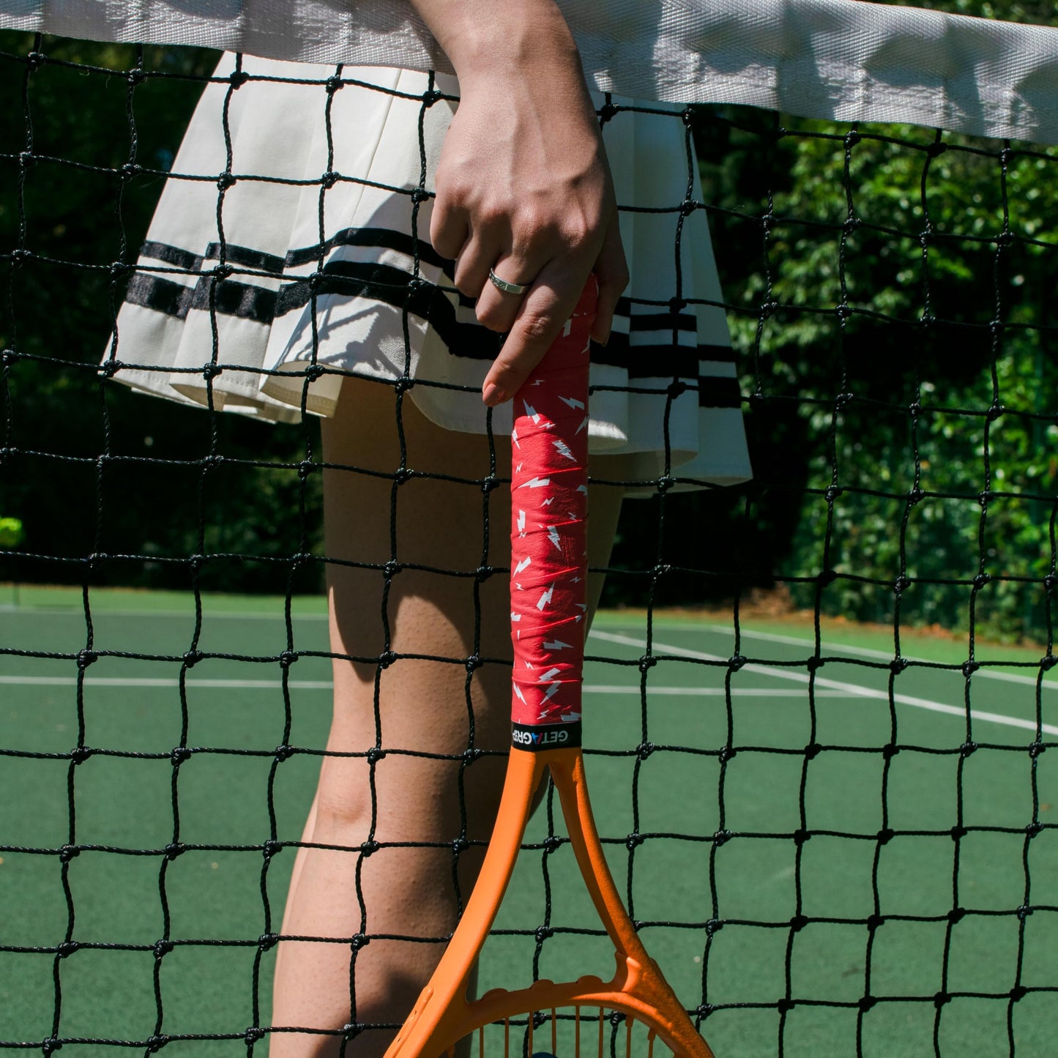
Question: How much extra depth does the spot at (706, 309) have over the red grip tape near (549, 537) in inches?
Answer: 8.2 inches

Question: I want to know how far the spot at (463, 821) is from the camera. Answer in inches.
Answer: 37.4 inches

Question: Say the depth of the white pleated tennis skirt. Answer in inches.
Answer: 35.5 inches

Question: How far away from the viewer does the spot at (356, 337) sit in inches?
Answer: 35.3 inches

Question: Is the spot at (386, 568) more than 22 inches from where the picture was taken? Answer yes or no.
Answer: yes

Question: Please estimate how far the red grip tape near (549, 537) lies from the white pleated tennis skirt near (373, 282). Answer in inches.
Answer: 6.6 inches

